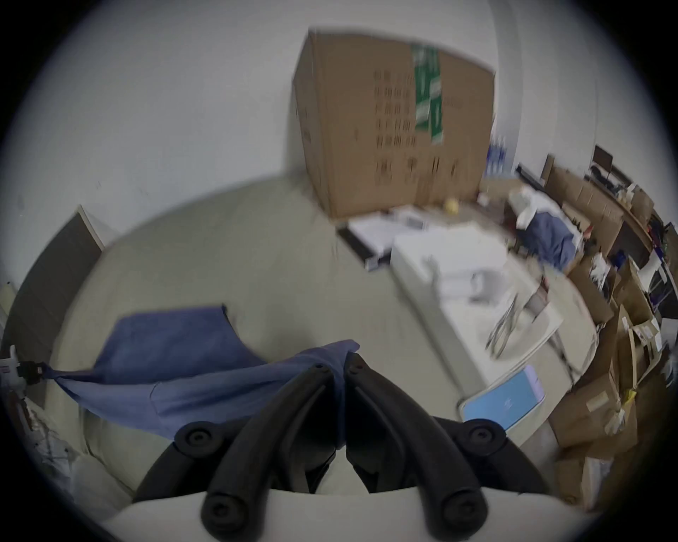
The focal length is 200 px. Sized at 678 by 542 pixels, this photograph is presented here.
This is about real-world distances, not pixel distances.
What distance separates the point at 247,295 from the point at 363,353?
236mm

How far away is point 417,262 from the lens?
297mm

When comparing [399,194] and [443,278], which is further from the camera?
[399,194]

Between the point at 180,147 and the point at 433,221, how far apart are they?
114.1 centimetres

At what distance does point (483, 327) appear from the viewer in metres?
0.210

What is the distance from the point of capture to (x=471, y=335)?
20.4 cm

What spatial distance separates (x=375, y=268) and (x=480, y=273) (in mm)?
199

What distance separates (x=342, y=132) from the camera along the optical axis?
371mm

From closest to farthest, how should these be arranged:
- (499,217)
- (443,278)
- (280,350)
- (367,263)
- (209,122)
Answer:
(443,278), (280,350), (367,263), (499,217), (209,122)

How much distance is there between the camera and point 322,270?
39.1 centimetres

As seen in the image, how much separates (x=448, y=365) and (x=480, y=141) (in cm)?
62.6

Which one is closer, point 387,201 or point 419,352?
point 419,352

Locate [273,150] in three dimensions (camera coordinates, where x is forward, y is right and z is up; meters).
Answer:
(0.841, -0.323, 0.596)

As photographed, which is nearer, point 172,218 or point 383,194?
point 383,194

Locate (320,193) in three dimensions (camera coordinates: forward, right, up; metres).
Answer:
(0.602, -0.059, 0.246)

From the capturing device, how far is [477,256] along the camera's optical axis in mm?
277

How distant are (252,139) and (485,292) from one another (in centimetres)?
105.3

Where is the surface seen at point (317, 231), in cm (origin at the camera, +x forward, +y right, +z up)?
(49.2, -5.3, 10.0)

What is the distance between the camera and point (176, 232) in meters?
0.595

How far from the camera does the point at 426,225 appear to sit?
46.0 centimetres

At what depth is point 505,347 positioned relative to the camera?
18.6 centimetres

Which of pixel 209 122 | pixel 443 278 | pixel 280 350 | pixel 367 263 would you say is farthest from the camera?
pixel 209 122

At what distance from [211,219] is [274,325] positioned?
542 millimetres
